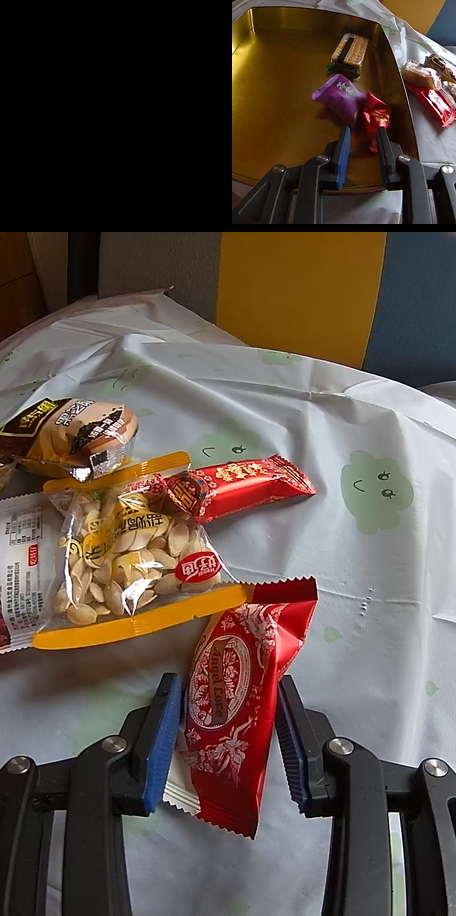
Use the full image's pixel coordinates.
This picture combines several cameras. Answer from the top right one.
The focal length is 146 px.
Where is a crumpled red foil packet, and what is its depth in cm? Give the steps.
Pixel: (377, 115)
Endpoints: (364, 121), (390, 122)
Size in the image = sqrt((390 - 364)^2 + (122 - 121)^2) = 26 px
True size: about 3.0 cm
Distance = focal length * true size / size in the image = 146 * 3.0 / 26 = 16.8 cm
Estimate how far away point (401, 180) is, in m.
0.066
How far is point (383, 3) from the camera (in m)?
0.826
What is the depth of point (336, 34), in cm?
27.7
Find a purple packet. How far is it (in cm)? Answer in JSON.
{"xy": [339, 99], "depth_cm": 15.7}
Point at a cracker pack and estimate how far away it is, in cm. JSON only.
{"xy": [351, 50], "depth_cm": 22.5}
